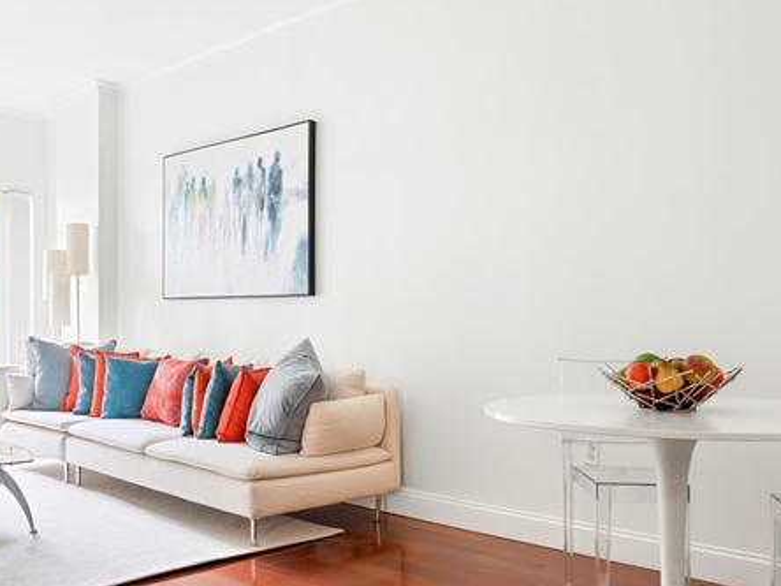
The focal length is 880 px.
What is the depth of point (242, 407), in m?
4.54
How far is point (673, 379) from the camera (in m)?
2.36
